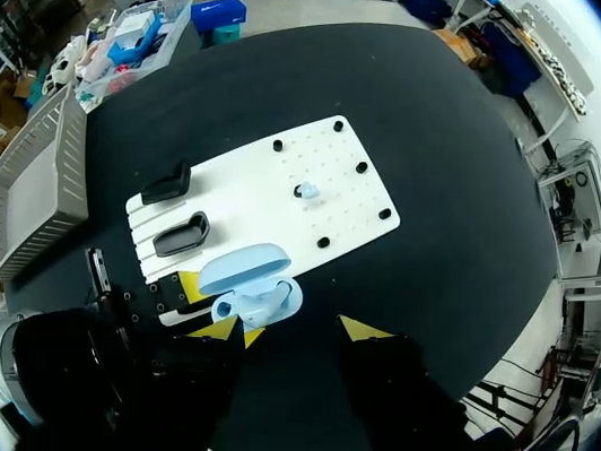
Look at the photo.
If I'm looking through this camera, how far away is the white pegboard at pixel x=264, y=187?
25.8 cm.
Which object, point x=190, y=49 or the light-blue earbud at pixel x=308, y=189, has more distance to the camera?
Point x=190, y=49.
I'd like to know which is nearer the camera: point x=106, y=323 or point x=106, y=174.
Point x=106, y=323.
Who's closer to the camera, point x=227, y=63 or point x=220, y=266?
Point x=220, y=266.
Q: distance between the white pegboard at pixel x=264, y=187 and the light-blue earbud at pixel x=308, y=189?
5.6 cm.
If you stretched a string from point x=227, y=63 straight to point x=460, y=320, how long would it be?
51.6 cm.
Give me the depth of point x=145, y=157.
25.8 cm.
What distance separates point x=460, y=320 from the camera?
26.3 cm.
